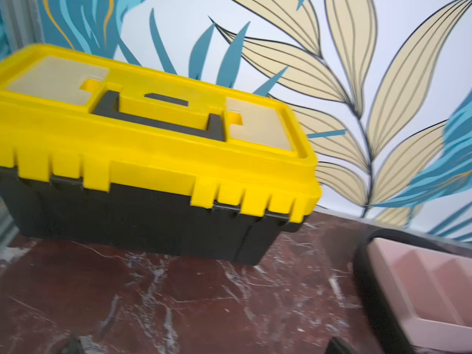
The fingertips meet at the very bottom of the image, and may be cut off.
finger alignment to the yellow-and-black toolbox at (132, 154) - left by 66 millimetres and up by 29 millimetres
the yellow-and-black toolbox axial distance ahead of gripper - 156 millimetres
